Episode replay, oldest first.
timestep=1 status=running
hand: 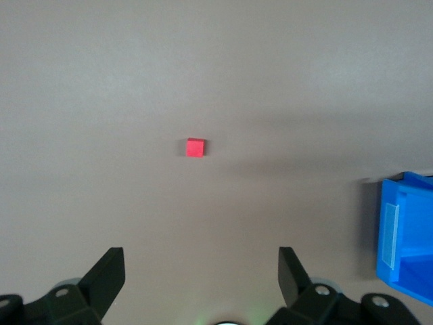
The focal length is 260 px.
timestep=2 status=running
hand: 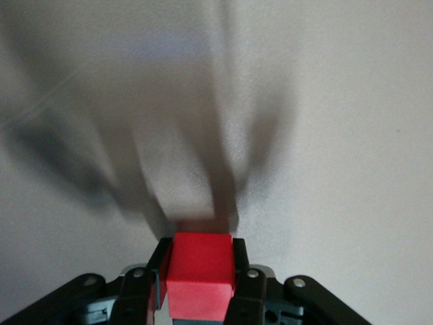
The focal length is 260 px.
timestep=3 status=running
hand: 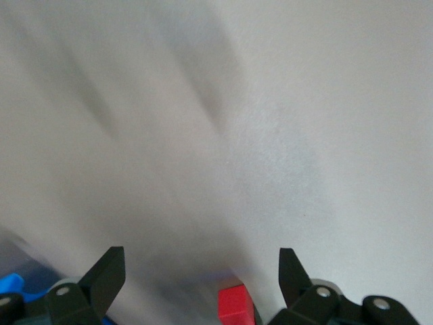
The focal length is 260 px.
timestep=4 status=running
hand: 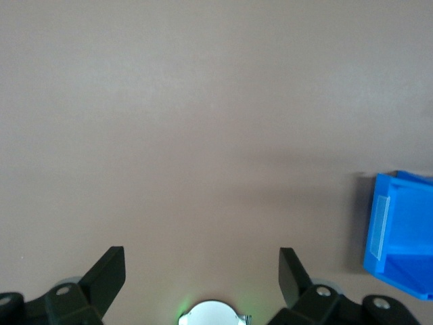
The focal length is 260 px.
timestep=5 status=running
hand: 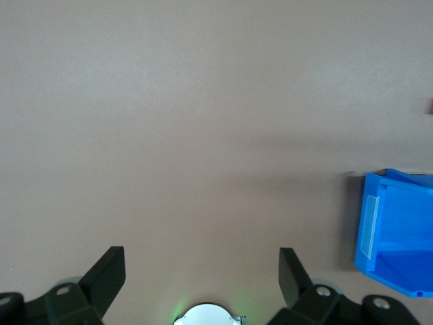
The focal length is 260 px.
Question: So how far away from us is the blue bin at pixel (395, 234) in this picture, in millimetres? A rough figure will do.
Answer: 663

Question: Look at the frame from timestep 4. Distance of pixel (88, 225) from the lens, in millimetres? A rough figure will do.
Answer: 678

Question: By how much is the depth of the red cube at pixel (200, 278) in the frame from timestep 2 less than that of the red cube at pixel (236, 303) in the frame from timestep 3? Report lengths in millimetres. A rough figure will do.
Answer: 159

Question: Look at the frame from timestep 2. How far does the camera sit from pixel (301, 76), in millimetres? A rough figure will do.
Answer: 113

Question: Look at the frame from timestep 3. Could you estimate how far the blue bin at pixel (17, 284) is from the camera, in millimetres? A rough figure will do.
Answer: 246

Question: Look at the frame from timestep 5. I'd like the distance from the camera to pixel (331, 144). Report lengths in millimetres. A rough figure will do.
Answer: 613

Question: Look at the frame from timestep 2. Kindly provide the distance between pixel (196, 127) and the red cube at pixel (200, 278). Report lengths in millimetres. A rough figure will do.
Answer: 72

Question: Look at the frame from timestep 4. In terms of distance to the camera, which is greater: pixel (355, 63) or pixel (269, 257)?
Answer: pixel (269, 257)

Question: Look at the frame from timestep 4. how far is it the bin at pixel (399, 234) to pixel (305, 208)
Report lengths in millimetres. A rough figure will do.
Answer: 251

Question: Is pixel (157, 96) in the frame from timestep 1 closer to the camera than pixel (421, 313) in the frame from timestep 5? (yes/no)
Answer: Yes

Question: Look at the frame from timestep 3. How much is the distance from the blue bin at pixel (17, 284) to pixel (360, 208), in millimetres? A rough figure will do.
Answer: 335

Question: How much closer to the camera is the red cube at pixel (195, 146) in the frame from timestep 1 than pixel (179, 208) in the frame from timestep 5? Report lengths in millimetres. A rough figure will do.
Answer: 100

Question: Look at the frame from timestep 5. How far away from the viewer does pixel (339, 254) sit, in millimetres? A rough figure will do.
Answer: 674

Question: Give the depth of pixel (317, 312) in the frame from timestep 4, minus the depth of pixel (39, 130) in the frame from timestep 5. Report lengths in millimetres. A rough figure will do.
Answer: -517

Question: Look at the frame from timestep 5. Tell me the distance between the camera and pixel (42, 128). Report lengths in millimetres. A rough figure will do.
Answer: 608

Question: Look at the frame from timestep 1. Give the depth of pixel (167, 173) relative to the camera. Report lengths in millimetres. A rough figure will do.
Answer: 589

